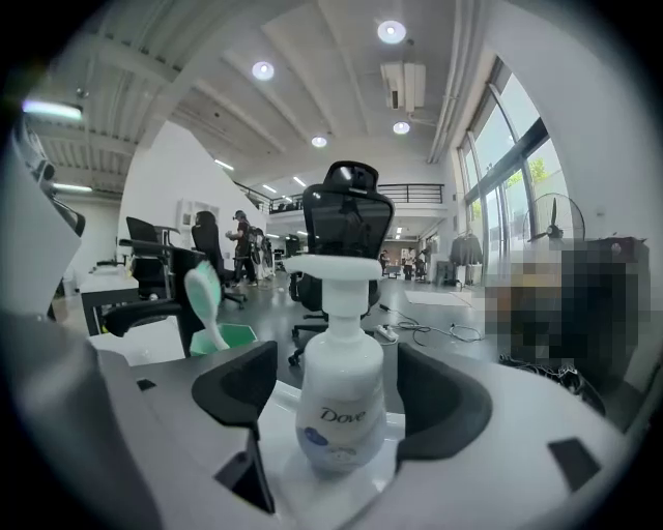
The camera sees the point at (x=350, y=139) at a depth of 538 cm.
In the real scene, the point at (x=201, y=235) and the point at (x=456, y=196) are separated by 648 cm, point to point.
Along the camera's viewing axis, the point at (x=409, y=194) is 564 cm out.
